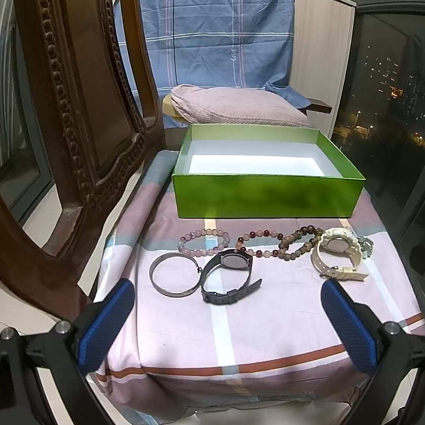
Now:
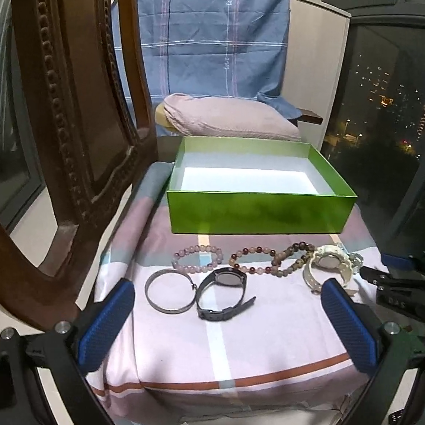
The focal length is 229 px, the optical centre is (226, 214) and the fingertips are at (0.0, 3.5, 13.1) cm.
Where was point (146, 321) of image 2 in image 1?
[150, 304]
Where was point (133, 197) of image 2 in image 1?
[139, 184]
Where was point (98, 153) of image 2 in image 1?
[103, 139]
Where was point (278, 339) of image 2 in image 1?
[284, 323]
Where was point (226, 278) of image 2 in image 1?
[231, 261]
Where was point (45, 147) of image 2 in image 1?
[51, 134]
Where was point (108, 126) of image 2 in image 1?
[114, 116]
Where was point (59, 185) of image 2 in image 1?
[64, 169]
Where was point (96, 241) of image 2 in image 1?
[101, 224]
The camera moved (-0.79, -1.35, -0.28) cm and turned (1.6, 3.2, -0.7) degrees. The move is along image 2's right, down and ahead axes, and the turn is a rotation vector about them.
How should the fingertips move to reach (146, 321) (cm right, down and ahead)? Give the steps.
Match in image 1: (150, 304)
Lens distortion: too large to triangulate
Depth by eye ≈ 21.4 cm
Right of the camera ≈ -8.6 cm
Down from the camera ≈ 11.4 cm
Offset = (right, down, depth) - fingertips = (-8.6, 11.4, 21.4) - (0.0, 3.5, 13.1) = (-8.6, 7.9, 8.3) cm
Between the fingers? no
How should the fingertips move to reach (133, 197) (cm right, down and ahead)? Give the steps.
Match in image 1: (139, 184)
Lens distortion: small
Without the rotation = (139, 184) rotated by (-1.6, -3.2, 0.7) degrees = (125, 189)
Disparity in x = 125 - 133 = -8 px, too small to triangulate
Depth by eye ≈ 32.7 cm
Right of the camera ≈ -14.2 cm
Down from the camera ≈ -2.5 cm
Offset = (right, down, depth) - fingertips = (-14.2, -2.5, 32.7) - (0.0, 3.5, 13.1) = (-14.2, -6.0, 19.6) cm
Between the fingers? no
